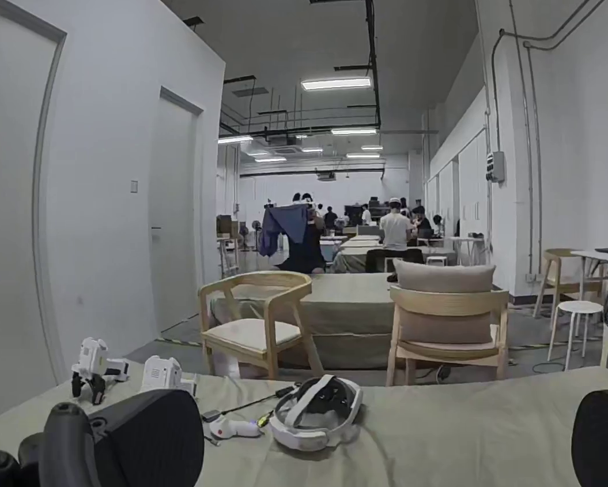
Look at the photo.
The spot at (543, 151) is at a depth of 291 centimeters.
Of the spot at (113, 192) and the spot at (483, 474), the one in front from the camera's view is the spot at (483, 474).
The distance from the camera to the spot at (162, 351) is 253 centimeters.
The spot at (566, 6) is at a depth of 220 centimeters.
